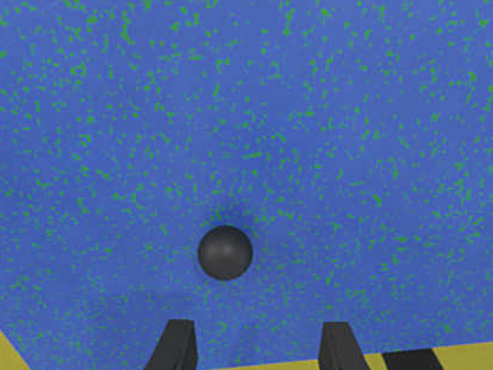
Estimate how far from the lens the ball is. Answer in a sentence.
I'd estimate 0.201 metres.
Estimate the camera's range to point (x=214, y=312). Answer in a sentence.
It's about 0.273 metres away.
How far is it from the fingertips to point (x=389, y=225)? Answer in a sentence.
The fingertips are 0.145 metres from point (x=389, y=225).
